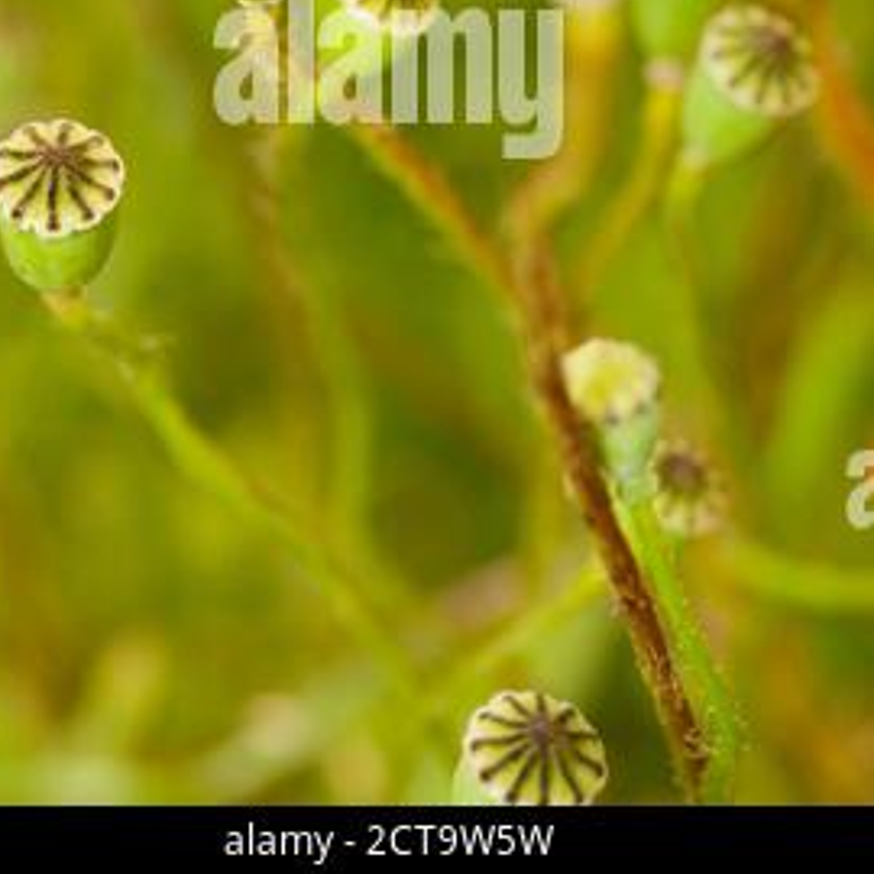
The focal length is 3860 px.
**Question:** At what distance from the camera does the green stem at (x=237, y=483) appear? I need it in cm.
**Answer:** 25.7

